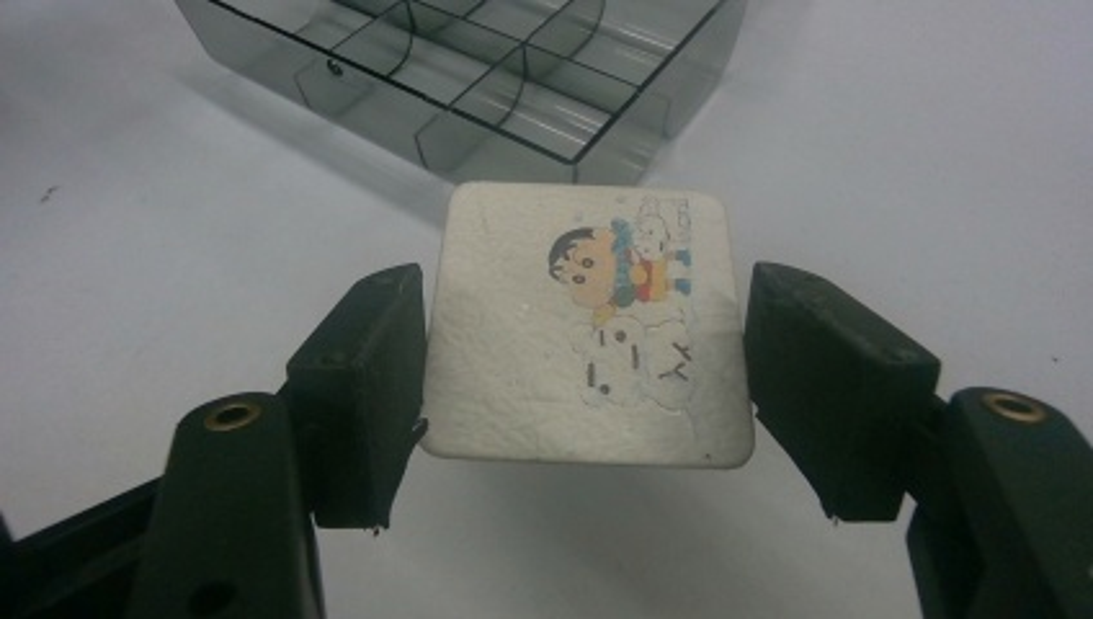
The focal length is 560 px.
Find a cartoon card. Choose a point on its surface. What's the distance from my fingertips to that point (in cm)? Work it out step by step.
Where the fingertips would meet: at (589, 341), depth ≈ 11.2 cm
Cartoon card: at (586, 362), depth ≈ 9.1 cm
Forward = object depth − fingertip depth = 9.1 − 11.2 = -2.1 cm
Right of the fingertips ≈ -0.2 cm
Down from the fingertips ≈ 0.2 cm
Straight-line distance = √(forward² + right² + down²) = √((-2.1)² + (-0.2)² + 0.2²) = 2.1 cm
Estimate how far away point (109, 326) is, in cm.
17.6
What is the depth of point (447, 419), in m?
0.087
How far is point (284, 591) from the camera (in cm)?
4.6
